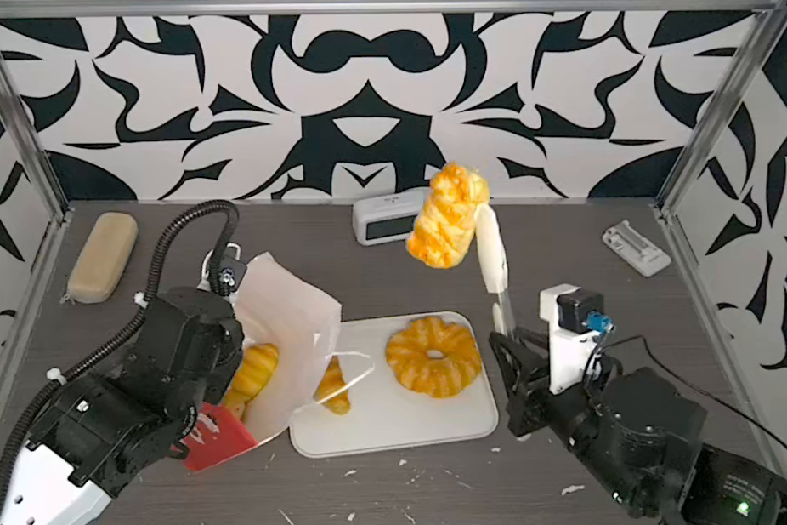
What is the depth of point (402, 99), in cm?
110.9
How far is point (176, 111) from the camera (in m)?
1.11
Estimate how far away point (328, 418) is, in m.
0.95
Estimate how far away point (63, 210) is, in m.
1.26
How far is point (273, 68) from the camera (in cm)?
106.9
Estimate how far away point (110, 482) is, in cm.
47.6
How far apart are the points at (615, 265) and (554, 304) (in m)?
0.67
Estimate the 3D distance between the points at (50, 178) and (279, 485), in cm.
72.8
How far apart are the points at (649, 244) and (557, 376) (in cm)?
70.4
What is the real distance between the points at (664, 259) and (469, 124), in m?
0.42
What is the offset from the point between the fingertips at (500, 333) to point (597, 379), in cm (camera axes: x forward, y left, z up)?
-6.5, -7.4, -3.7
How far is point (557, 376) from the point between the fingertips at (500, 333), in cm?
11.1
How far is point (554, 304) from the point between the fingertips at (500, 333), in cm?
12.1
